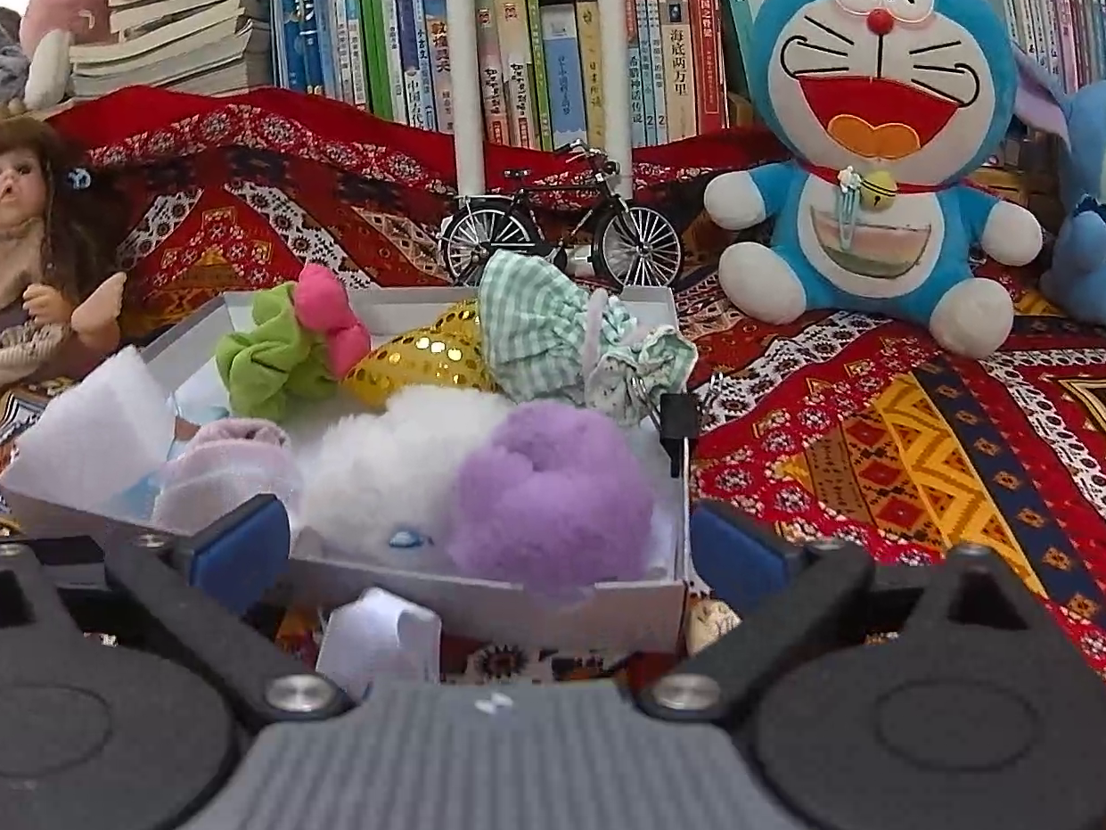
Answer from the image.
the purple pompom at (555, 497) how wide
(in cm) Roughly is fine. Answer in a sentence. A grasp on the purple pompom at (555, 497) requires a jaw opening of about 7 cm.
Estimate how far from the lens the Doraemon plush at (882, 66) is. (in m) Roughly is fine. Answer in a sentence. The camera is separated from the Doraemon plush at (882, 66) by 0.29 m.
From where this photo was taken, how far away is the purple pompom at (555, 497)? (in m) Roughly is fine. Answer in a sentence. The purple pompom at (555, 497) sits 0.21 m from the camera.
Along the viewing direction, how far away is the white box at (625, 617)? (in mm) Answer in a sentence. Along the camera's viewing axis, the white box at (625, 617) is 184 mm out.
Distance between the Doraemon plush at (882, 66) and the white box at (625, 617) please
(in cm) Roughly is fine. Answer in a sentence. Going straight from the Doraemon plush at (882, 66) to the white box at (625, 617) covers 31 cm.
